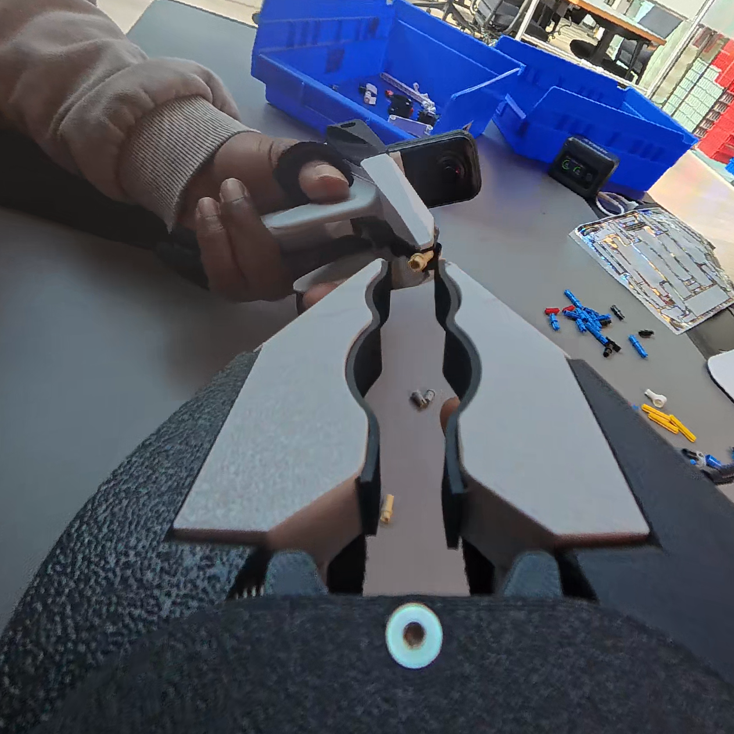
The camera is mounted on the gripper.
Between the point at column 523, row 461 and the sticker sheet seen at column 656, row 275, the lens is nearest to the point at column 523, row 461.
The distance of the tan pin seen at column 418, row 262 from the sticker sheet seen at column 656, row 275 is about 0.452 m.
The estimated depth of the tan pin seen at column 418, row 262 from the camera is 0.162 m.
